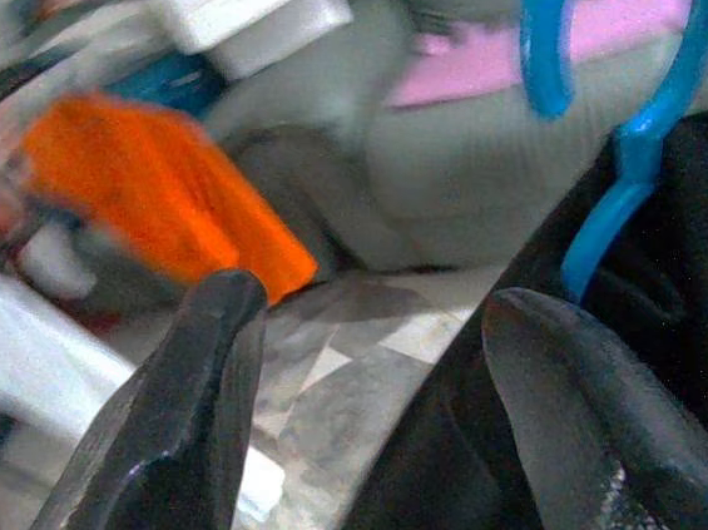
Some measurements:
Guess how far pixel (290, 429) is from the lens. A rough figure will do.
~102 cm

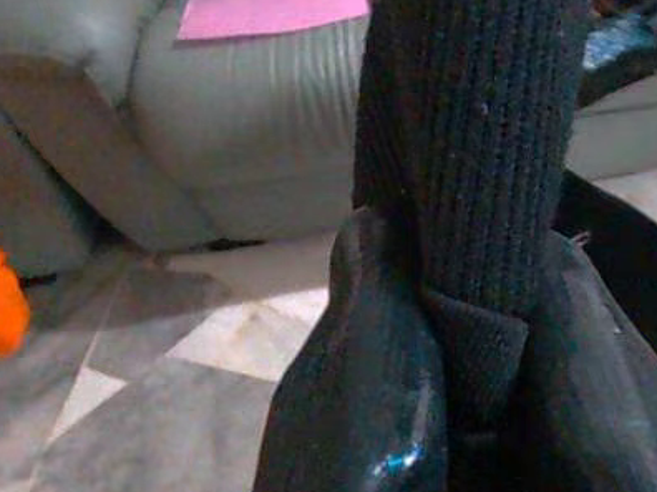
Guess how far pixel (191, 383) is from the lens. A rough figure will do.
~105 cm

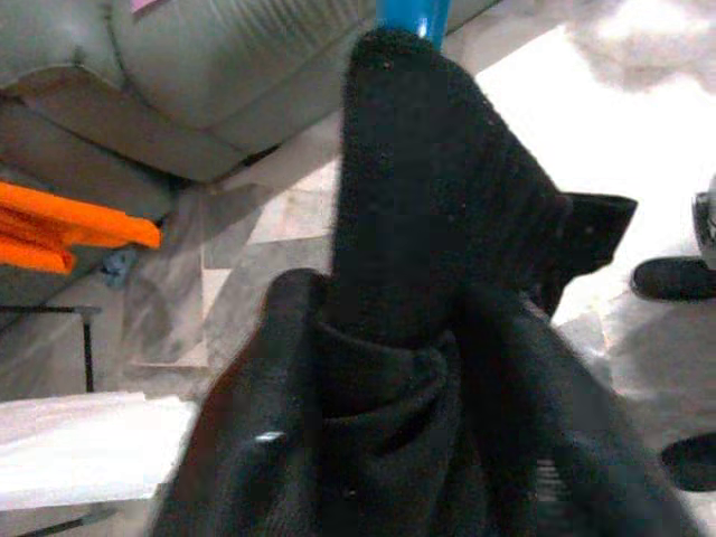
Guess how far the black fabric at (369, 448) is from the lens. A rough figure will do.
~8 cm

